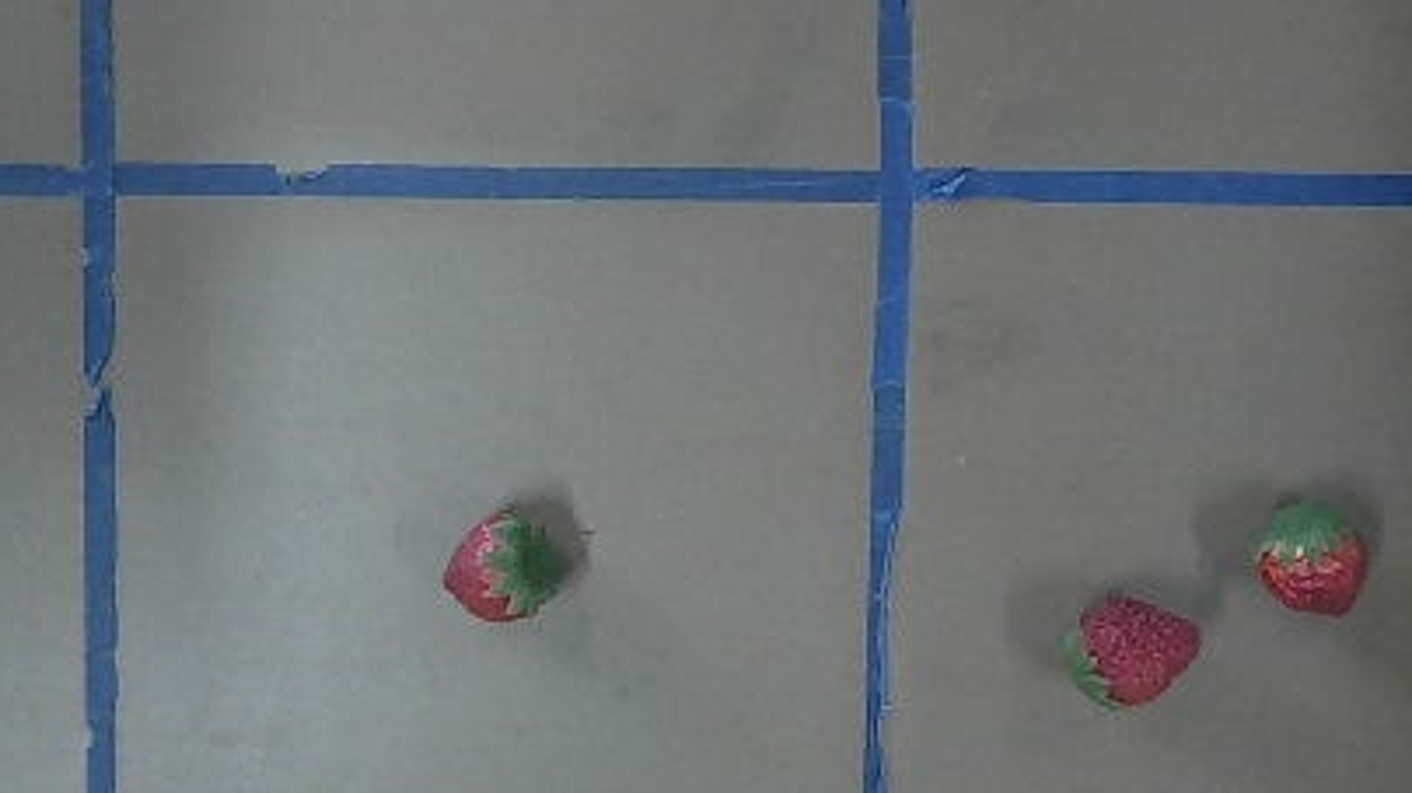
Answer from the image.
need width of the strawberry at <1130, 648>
~1.2in
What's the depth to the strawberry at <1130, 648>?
~18.8in
